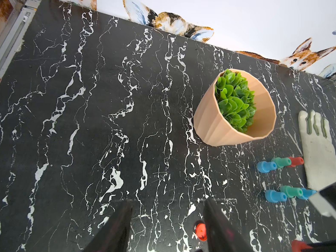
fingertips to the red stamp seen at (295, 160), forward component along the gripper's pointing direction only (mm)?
228 mm
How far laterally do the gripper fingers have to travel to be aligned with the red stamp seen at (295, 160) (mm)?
Right: 324 mm
